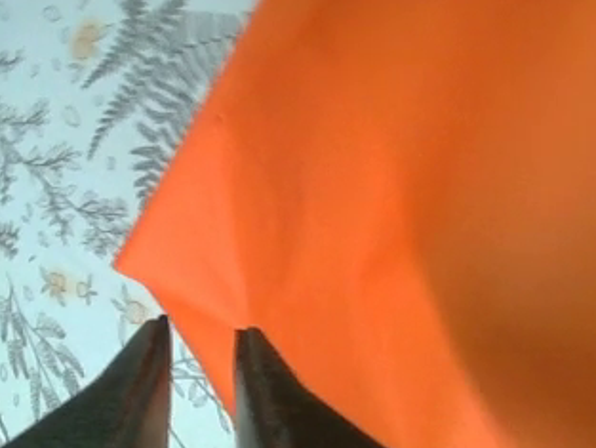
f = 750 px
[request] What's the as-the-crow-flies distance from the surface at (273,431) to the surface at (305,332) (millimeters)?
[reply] Around 138 mm, point to point.
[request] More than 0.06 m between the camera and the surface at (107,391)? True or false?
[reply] true
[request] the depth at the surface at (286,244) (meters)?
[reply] Roughly 0.231 m from the viewpoint.
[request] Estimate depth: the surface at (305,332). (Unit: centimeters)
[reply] Approximately 22.8 cm.
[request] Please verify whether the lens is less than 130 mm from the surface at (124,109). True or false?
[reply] false
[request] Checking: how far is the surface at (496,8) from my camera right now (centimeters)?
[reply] It's about 20.9 cm away.
